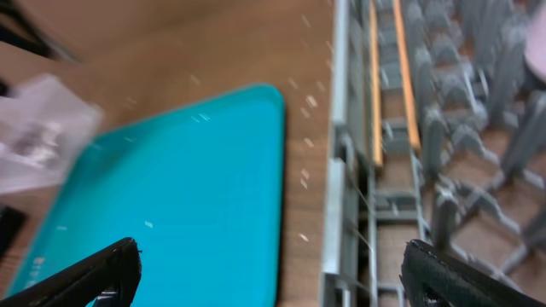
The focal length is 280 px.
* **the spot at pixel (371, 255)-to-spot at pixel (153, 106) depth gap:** 295 millimetres
